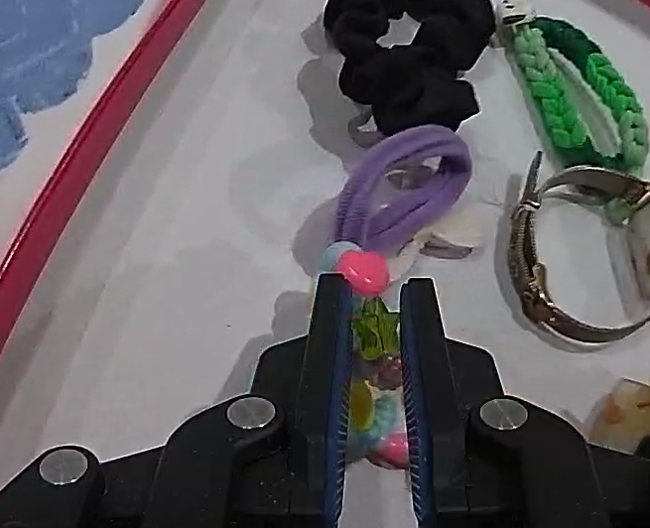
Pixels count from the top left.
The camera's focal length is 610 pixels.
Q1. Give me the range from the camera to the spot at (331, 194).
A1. Approximately 0.165 meters.

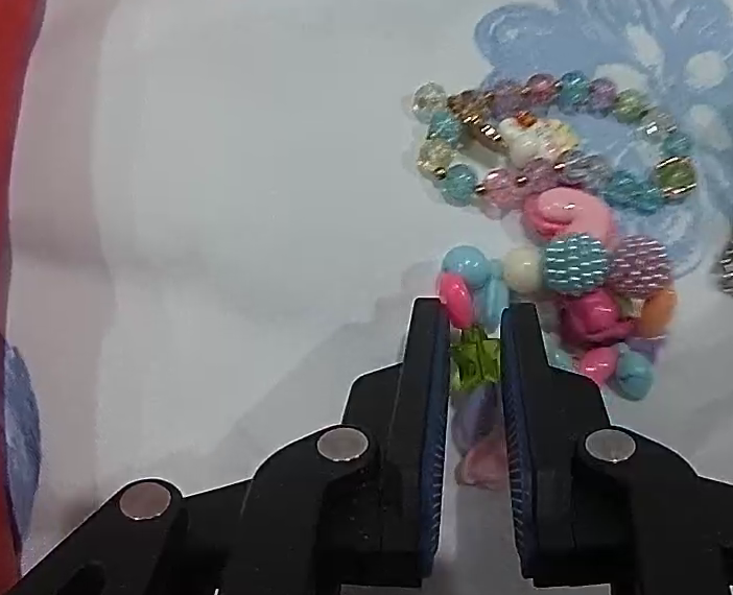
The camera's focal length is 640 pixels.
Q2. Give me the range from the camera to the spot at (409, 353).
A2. Approximately 0.106 meters.

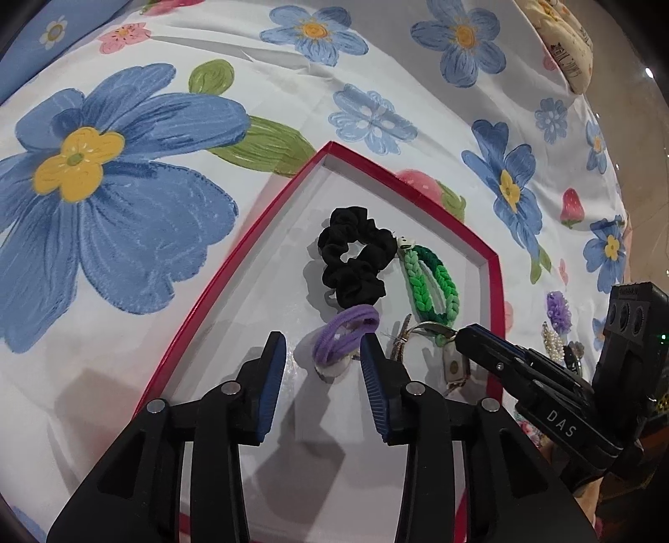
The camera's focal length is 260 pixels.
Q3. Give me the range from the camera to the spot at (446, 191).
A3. Approximately 0.265 meters.

